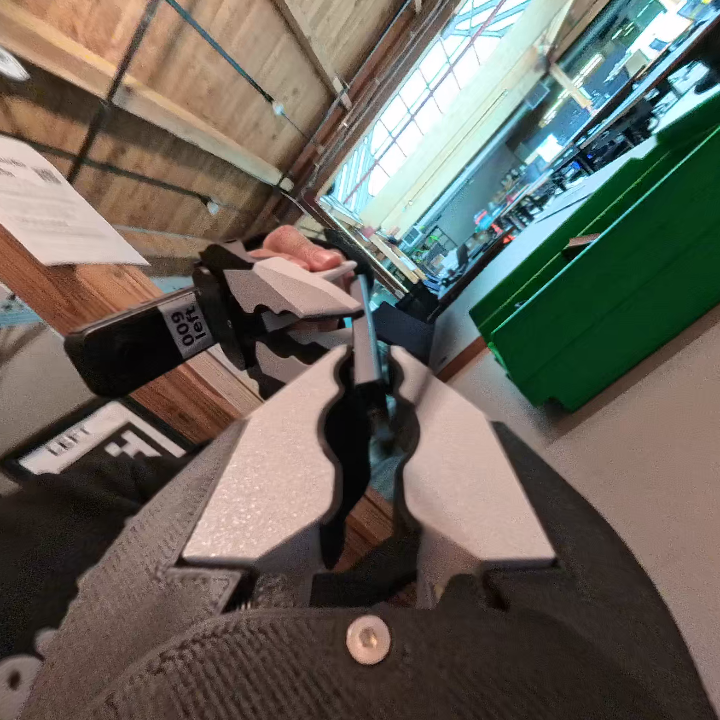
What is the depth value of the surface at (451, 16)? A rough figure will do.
4.6 m
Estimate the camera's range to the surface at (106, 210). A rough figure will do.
3.4 m
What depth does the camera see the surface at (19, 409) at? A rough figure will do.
3.2 m
